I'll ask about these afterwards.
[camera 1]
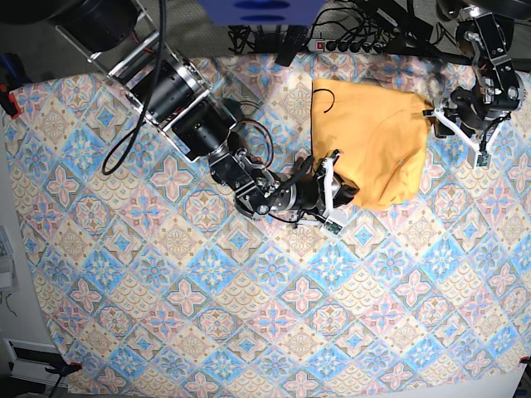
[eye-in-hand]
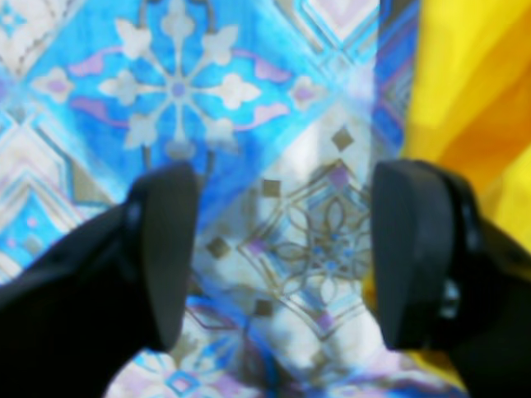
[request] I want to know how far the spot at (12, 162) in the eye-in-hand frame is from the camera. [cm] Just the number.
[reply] 18.7
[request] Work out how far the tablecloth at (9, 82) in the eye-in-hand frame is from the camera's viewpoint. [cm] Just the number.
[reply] 18.1
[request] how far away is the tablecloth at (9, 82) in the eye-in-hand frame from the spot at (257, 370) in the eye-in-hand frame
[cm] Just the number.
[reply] 15.4
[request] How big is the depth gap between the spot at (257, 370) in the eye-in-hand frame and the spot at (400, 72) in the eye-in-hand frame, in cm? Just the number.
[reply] 3.1
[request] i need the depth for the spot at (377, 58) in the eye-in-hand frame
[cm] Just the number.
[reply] 16.6
